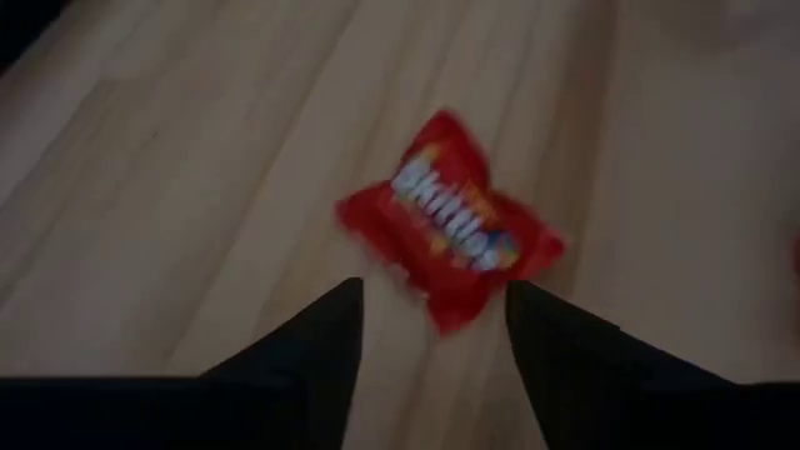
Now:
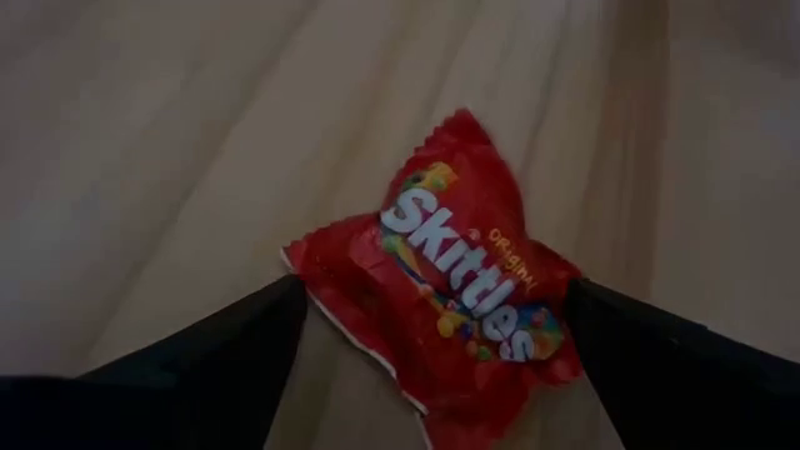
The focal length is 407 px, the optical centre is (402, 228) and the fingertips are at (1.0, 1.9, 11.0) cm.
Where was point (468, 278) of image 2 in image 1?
[450, 216]
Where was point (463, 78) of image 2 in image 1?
[454, 67]
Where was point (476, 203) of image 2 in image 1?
[455, 167]
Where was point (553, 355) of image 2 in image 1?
[511, 266]
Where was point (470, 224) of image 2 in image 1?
[451, 180]
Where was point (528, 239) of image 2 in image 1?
[491, 189]
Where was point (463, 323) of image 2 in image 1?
[447, 247]
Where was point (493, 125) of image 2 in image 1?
[473, 105]
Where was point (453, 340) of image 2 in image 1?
[441, 258]
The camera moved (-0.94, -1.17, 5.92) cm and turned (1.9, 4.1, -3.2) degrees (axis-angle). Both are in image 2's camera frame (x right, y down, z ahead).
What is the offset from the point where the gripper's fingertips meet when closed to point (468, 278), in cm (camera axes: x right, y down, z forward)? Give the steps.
Same point in image 1: (450, 216)
Lens distortion: small
Without the rotation = (450, 216) rotated by (-1.9, -4.1, 3.2) degrees = (421, 231)
Shift in x = 421 − 468 = -47 px
Pixels from centre = 421 − 402 = 19 px
Depth = (focal length × move right − pixels from centre × move ahead) / shift = (407 × (-0.94) − 19 × 5.92) / (-47) = (-382.58 − 112.48) / (-47) = -495.06 / (-47) = 10.5 cm
Right of the camera = (x − centre x) × depth / focal length = (468 − 402) × 10.5 / 407 = 1.7 cm
Down from the camera = (y − centre y) × depth / focal length = (278 − 228) × 10.5 / 407 = 1.3 cm
From the fingertips = (right, down, depth) − fingertips = (1.7, 1.3, 10.5) − (1.0, 1.9, 11.0) = (0.7, -0.6, -0.5) cm
Between the fingers? yes
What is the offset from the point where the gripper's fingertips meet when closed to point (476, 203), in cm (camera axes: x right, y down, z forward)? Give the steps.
Same point in image 1: (455, 167)
Lens distortion: small
Without the rotation = (455, 167) rotated by (-1.9, -4.1, 3.2) degrees = (428, 183)
Shift in x = 428 − 476 = -48 px
Pixels from centre = 428 − 402 = 26 px
Depth = (focal length × move right − pixels from centre × move ahead) / shift = (407 × (-0.94) − 26 × 5.92) / (-48) = (-382.58 − 153.92) / (-48) = -536.5 / (-48) = 11.2 cm
Right of the camera = (x − centre x) × depth / focal length = (476 − 402) × 11.2 / 407 = 2.0 cm
Down from the camera = (y − centre y) × depth / focal length = (203 − 228) × 11.2 / 407 = -0.7 cm
From the fingertips = (right, down, depth) − fingertips = (2.0, -0.7, 11.2) − (1.0, 1.9, 11.0) = (1.0, -2.6, 0.2) cm
Between the fingers? no
